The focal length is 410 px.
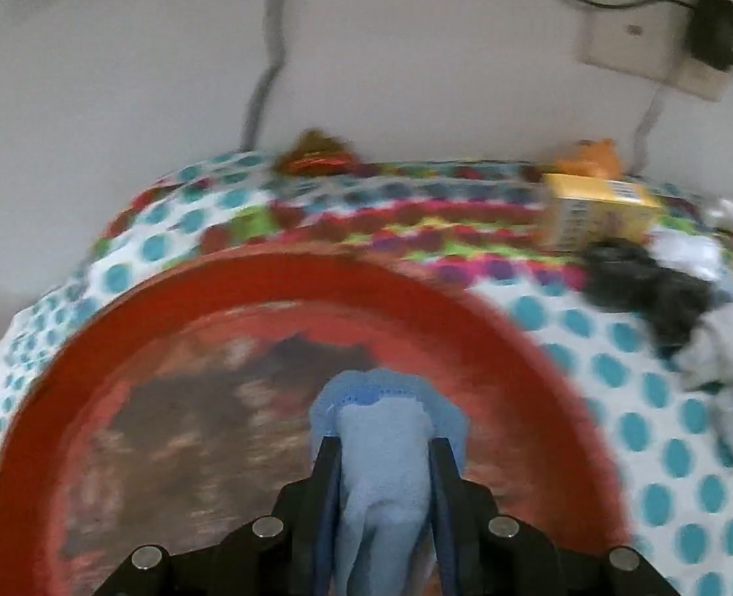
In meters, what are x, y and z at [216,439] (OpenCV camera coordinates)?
(-0.080, 0.073, 0.194)

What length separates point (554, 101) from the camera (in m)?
0.307

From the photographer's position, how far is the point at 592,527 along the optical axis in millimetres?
130

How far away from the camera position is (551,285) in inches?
9.95

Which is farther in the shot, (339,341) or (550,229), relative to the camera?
(550,229)

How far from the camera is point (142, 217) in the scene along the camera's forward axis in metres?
0.291

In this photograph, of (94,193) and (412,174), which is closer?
(412,174)

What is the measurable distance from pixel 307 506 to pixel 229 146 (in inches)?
13.81

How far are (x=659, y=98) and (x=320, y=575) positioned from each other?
0.441 m

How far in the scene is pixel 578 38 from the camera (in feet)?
0.841

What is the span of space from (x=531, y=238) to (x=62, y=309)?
1.820 feet

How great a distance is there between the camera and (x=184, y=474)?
0.181m

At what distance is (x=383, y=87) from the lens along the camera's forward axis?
0.312 metres

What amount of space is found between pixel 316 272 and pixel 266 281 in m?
0.032

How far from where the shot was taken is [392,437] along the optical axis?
0.356 feet

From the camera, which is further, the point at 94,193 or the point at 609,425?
the point at 94,193

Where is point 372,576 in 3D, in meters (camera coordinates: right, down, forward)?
(0.001, 0.070, 0.085)

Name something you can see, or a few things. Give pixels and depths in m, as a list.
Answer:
- light blue rolled sock (385,480): 0.096 m
- worn red round tray (80,374): 0.205 m
